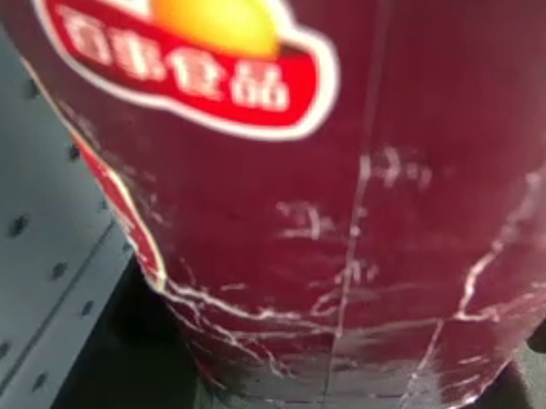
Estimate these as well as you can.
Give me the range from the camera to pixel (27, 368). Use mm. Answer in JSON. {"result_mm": 174}
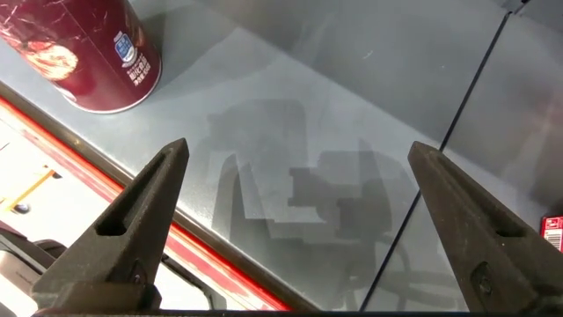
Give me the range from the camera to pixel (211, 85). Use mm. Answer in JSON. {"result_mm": 205}
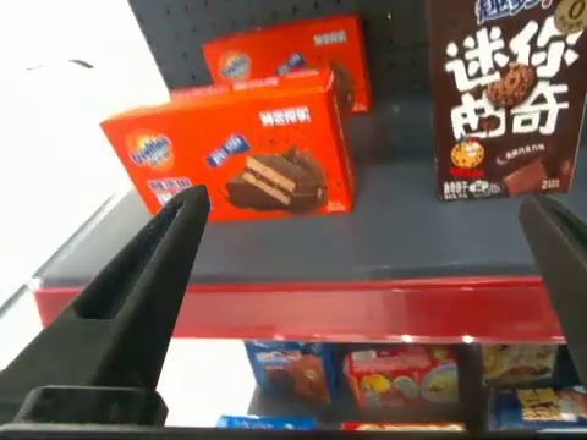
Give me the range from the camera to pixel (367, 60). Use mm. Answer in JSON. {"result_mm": 459}
